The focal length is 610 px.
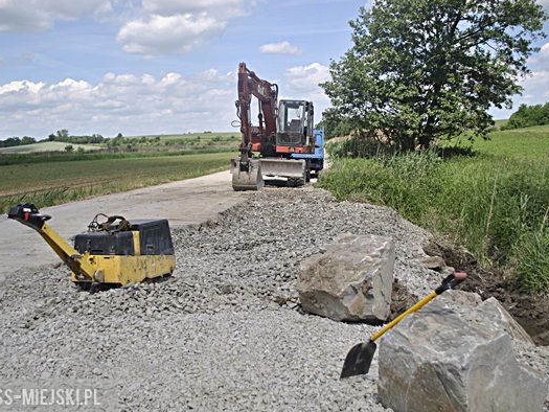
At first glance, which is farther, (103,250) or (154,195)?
(154,195)

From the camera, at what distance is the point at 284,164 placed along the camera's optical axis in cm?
2249

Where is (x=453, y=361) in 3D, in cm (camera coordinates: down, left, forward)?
(102, -117, 405)

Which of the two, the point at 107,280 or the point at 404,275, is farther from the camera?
the point at 404,275

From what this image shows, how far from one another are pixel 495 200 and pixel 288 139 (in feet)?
38.7

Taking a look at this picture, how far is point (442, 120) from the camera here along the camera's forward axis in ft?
91.0

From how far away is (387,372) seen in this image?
4.45m

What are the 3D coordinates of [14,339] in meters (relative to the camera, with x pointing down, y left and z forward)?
(1.36, 2.65, 6.17)

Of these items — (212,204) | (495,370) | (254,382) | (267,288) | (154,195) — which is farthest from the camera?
(154,195)

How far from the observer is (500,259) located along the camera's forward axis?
37.5 ft

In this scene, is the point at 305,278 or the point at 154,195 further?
the point at 154,195

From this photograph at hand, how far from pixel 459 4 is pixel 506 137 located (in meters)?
24.9

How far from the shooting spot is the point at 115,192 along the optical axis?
2347 centimetres

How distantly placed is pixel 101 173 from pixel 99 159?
25.2m

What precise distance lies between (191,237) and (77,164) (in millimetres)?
47436

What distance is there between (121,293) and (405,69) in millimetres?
24432

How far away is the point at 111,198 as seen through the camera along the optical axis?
67.6 feet

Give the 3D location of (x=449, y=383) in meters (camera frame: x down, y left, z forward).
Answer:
(1.17, -1.15, 4.07)

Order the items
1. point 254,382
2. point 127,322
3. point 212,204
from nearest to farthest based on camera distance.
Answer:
1. point 254,382
2. point 127,322
3. point 212,204

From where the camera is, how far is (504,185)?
1250 cm

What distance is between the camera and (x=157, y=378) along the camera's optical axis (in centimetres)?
512

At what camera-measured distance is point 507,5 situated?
27737 mm

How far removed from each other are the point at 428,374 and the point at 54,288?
556cm
